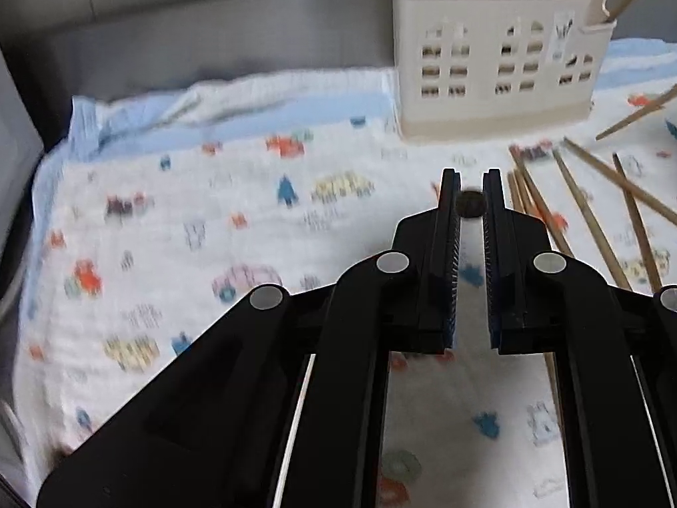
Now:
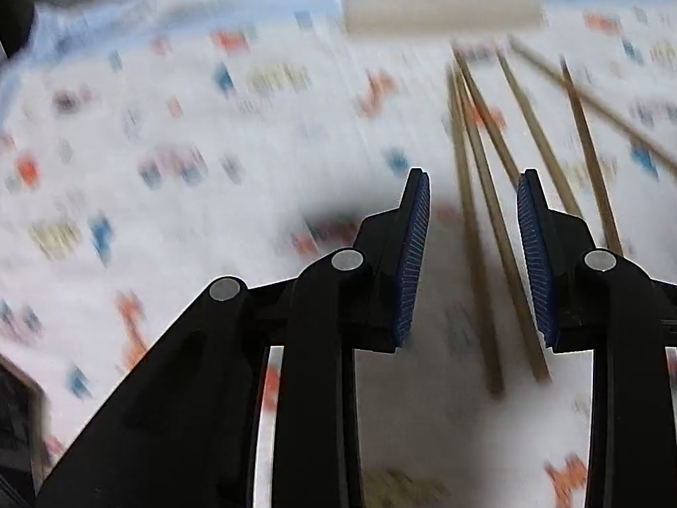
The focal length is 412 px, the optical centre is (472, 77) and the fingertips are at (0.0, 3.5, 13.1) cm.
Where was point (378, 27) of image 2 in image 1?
[435, 130]
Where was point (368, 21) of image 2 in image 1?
[425, 124]
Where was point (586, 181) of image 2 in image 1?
[643, 274]
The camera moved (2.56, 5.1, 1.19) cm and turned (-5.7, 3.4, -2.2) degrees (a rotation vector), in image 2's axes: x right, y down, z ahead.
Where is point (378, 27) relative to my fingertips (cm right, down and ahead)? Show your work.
Same point in image 1: (435, 130)
Lens distortion: small
With the camera's turn undone = (435, 130) rotated by (5.7, -3.4, 2.2) degrees = (409, 87)
Shift in y = 87 − 27 = 60 px
Pixels from centre = 87 − 77 = 10 px
Depth = (focal length × move down − pixels from centre × move ahead) ÷ shift = (412 × 5.1 − 10 × 1.19) ÷ 60 = (2101.2 − 11.9) ÷ 60 = 2089.3 ÷ 60 = 34.8 cm
Right of the camera ≈ -8.1 cm
Down from the camera ≈ -4.4 cm
From the fingertips = (right, down, depth) − fingertips = (-8.1, -4.4, 34.8) − (0.0, 3.5, 13.1) = (-8.1, -7.9, 21.7) cm
Between the fingers? no
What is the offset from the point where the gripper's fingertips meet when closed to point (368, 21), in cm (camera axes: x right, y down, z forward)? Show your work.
Same point in image 1: (425, 124)
Lens distortion: small
With the camera's turn undone = (425, 124) rotated by (5.7, -3.4, 2.2) degrees = (399, 81)
Shift in y = 81 − 21 = 60 px
Pixels from centre = 81 − 77 = 4 px
Depth = (focal length × move down − pixels from centre × move ahead) ÷ shift = (412 × 5.1 − 4 × 1.19) ÷ 60 = (2101.2 − 4.76) ÷ 60 = 2096.44 ÷ 60 = 34.9 cm
Right of the camera ≈ -9.1 cm
Down from the camera ≈ -5.0 cm
From the fingertips = (right, down, depth) − fingertips = (-9.1, -5.0, 34.9) − (0.0, 3.5, 13.1) = (-9.1, -8.5, 21.8) cm
Between the fingers? no
